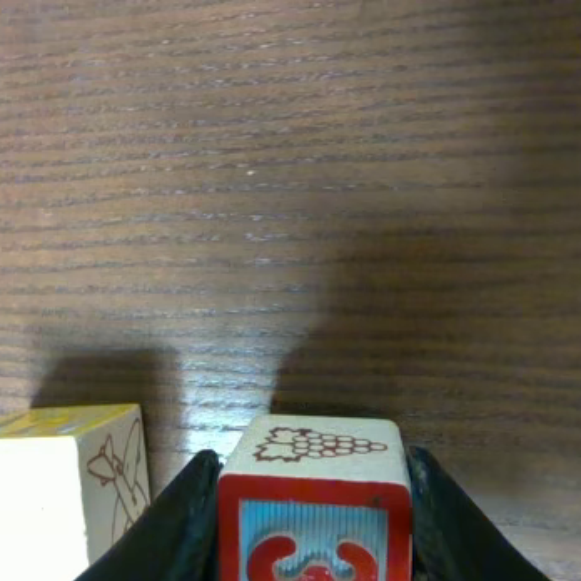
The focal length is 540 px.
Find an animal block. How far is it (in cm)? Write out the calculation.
Pixel: (314, 476)
Edges: (219, 508), (409, 508)
Span in the image = 409 - 219 = 190 px
True span ≈ 2.6 cm
Distance from the camera = focal length * true span / span in the image = 540 * 2.6 / 190 = 7.4 cm
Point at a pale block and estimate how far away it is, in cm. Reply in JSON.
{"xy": [39, 481], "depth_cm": 9.4}
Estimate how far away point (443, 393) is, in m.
0.11
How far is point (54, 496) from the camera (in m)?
0.09
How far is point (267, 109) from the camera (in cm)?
11.8
